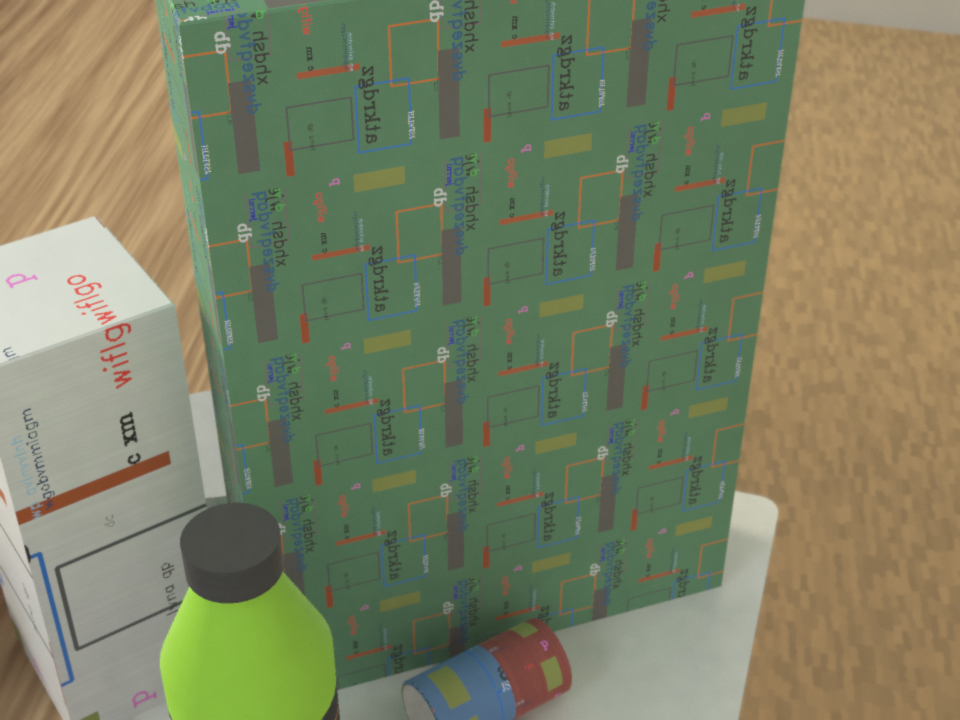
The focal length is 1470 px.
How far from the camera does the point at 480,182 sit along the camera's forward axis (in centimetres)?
48.4

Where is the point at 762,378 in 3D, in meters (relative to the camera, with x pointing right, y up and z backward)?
(0.407, -0.027, -2.111)

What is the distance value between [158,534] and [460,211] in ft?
0.574

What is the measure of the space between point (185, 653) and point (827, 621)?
1.402m

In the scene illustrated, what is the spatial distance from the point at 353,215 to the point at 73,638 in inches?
8.11

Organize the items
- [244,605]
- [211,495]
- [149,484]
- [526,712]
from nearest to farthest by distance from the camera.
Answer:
1. [244,605]
2. [149,484]
3. [526,712]
4. [211,495]

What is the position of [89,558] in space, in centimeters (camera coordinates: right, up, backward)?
(-14.4, -7.3, -53.9)

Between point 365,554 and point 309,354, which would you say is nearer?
point 309,354

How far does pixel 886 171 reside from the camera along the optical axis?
8.452 feet

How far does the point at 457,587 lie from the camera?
595 millimetres

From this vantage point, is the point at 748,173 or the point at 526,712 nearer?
the point at 748,173

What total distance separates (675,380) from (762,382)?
1.571m

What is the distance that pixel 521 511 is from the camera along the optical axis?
58.2cm

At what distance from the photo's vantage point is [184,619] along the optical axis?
45.2cm

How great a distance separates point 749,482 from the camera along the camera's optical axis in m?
1.935

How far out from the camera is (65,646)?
0.555 metres

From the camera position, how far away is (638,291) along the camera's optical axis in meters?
0.535
